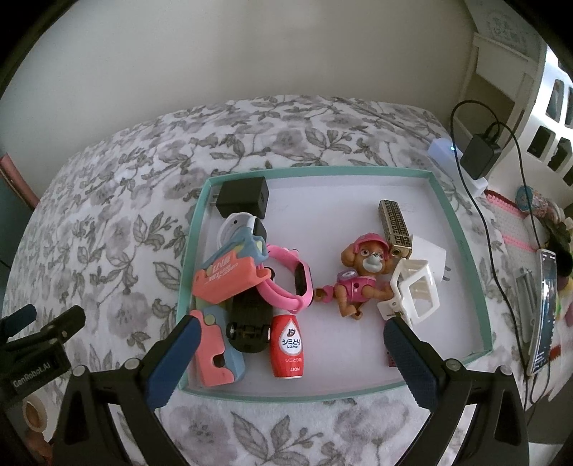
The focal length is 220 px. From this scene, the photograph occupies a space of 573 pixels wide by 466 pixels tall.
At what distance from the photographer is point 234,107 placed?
15.44 inches

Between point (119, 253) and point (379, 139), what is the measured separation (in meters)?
0.43

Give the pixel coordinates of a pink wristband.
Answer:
(287, 283)

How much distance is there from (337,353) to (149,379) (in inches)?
6.07

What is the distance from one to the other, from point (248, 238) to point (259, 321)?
0.214ft

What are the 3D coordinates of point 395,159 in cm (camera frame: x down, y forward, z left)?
(-14.2, 28.7, -16.0)

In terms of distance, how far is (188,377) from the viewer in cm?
17.1

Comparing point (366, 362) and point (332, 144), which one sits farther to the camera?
point (332, 144)

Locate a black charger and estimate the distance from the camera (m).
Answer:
(244,195), 0.225 m

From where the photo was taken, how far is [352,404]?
0.502 feet

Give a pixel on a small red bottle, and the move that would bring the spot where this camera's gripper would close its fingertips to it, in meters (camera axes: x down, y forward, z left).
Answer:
(288, 346), offset (0.036, 0.031, 0.002)

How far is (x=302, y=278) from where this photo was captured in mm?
187

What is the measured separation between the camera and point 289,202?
0.25 meters

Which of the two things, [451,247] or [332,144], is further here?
[332,144]

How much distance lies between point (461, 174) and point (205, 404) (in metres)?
0.42

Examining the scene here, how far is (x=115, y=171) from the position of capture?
1.106ft

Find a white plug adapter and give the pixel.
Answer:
(430, 258)

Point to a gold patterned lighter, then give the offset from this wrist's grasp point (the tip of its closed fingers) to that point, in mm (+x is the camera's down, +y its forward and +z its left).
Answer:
(394, 229), offset (-58, 61, -96)

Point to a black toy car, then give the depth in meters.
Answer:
(249, 323), 0.167 meters

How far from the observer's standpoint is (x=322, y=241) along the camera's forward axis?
22.5cm

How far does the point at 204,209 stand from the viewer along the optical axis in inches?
9.34

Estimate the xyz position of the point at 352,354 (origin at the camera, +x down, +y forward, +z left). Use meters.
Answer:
(0.088, 0.173, -0.054)

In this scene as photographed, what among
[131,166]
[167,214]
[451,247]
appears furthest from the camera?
[131,166]
